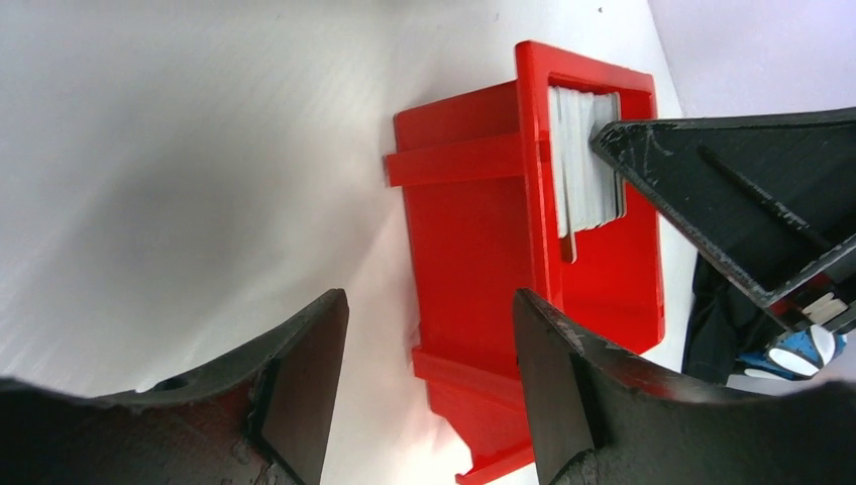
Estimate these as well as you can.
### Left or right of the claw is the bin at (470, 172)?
right

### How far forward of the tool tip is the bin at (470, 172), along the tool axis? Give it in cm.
4

